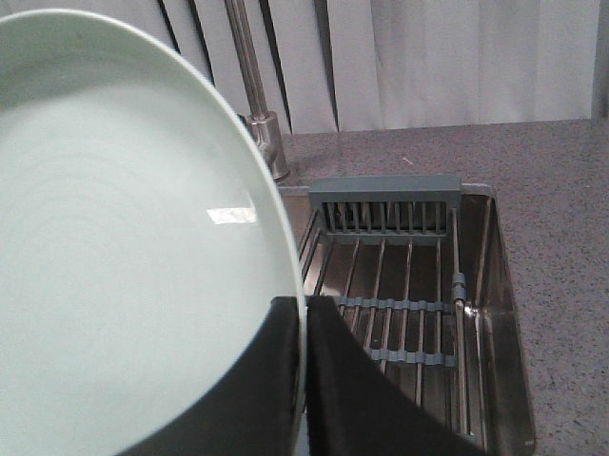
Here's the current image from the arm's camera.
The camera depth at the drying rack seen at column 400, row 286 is 57.2 cm.
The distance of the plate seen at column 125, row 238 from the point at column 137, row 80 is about 5.3 cm.
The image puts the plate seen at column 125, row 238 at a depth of 16.0 cm.
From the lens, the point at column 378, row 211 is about 63.0 cm away.
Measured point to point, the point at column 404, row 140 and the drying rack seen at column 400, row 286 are 25.0 cm apart.
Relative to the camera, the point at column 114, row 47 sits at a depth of 14.9 cm.
